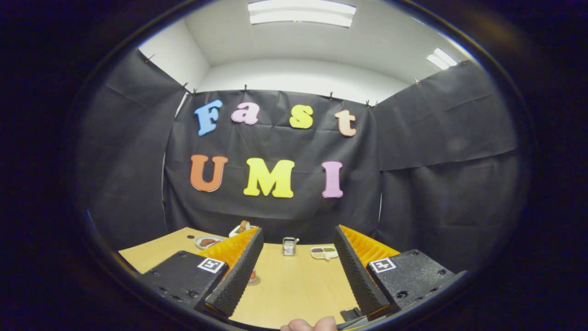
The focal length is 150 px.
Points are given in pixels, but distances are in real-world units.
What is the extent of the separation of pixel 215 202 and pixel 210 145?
540 mm

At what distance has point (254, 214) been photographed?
979mm

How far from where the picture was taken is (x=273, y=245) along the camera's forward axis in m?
0.810

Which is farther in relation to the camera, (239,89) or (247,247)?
(239,89)

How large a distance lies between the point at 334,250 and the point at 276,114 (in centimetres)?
122.9

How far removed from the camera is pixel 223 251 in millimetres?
90

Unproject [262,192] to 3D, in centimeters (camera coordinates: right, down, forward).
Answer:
(-25.6, 17.5, 102.8)

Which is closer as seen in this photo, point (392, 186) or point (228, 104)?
point (392, 186)

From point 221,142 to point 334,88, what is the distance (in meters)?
1.313

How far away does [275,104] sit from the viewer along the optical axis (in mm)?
1225

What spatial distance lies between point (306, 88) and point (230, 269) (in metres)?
1.668

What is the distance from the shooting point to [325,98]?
128.0cm

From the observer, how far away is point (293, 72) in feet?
4.669

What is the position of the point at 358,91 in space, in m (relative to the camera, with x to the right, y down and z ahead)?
(0.686, -1.046, 1.401)

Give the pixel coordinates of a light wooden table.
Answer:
(294, 289)

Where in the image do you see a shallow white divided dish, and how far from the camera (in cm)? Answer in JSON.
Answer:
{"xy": [324, 252], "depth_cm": 70.5}

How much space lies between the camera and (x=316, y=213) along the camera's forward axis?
3.297ft

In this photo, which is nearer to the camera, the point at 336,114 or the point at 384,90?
the point at 336,114

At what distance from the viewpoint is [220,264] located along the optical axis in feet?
0.216
